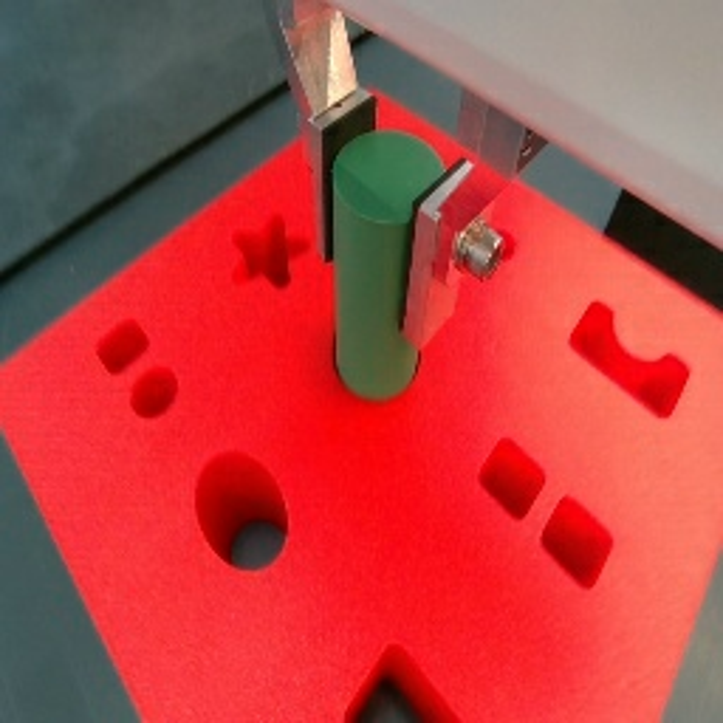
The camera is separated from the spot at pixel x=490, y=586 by 13.7 centimetres.
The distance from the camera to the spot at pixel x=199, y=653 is 12.9 centimetres.
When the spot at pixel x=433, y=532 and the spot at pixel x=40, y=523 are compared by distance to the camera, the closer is the spot at pixel x=433, y=532.
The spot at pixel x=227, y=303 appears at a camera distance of 19.1 centimetres.
